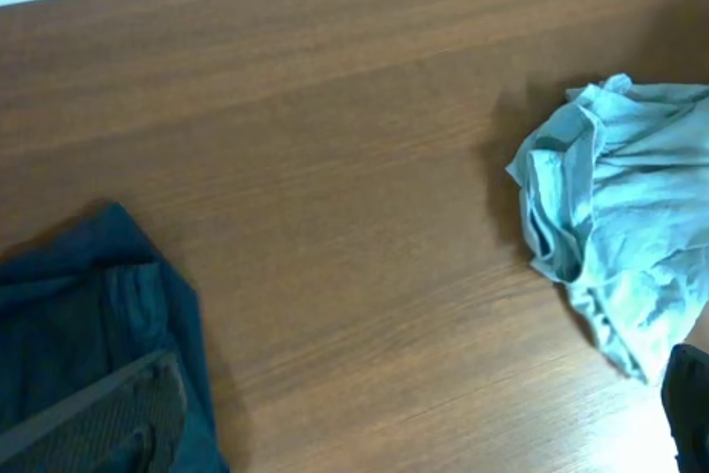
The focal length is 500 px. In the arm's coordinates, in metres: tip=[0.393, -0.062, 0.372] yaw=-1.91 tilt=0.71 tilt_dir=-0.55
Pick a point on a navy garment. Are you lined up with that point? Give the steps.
Navy garment: at (52, 319)
Where the gripper would land, going straight down: (353, 327)
Offset right in the image ≈ -0.232 m
Offset up in the image ≈ 0.005 m
Image right, in the arm's axes = (cos(yaw), sin(yaw)) = (cos(-1.91), sin(-1.91)) = (-0.333, -0.943)
Image up, in the arm's axes = (-sin(yaw), cos(yaw)) = (0.943, -0.333)
Move = offset right × image right + offset up × image up = -0.232 × (-0.333, -0.943) + 0.005 × (0.943, -0.333) = (0.082, 0.217) m
Goal = tip + move = (0.393, -0.062) + (0.082, 0.217) = (0.475, 0.155) m
Distance to move = √(0.082² + 0.217²) = 0.232 m
Lined up (within 0.02 m)? 0.232 ≥ 0.02, so no
